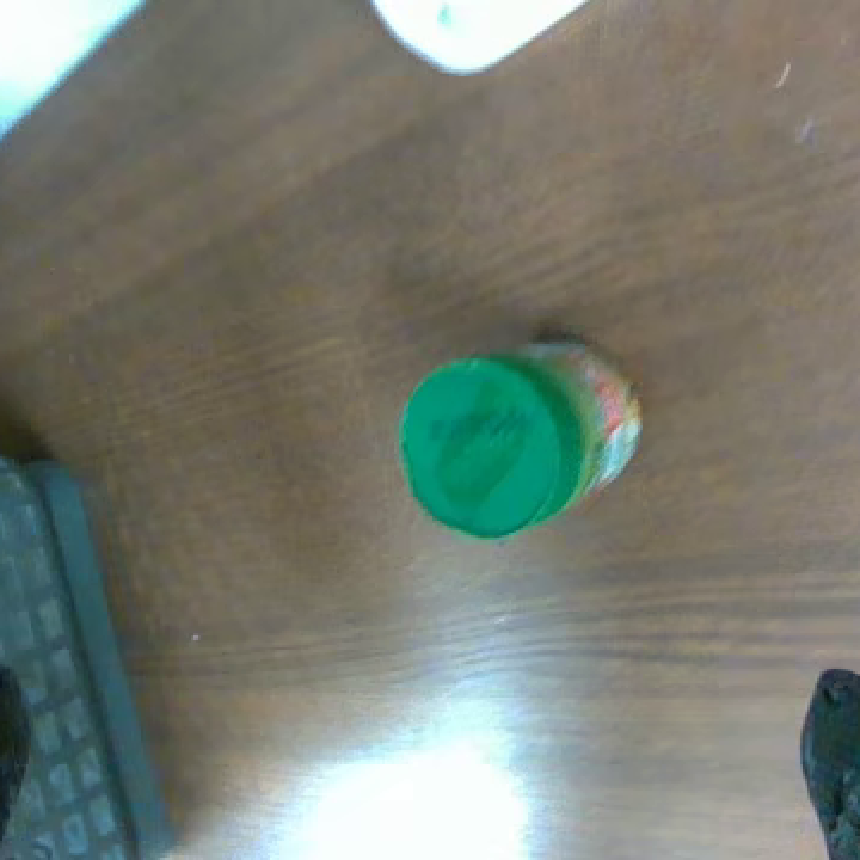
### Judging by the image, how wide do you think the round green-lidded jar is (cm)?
5.8 cm

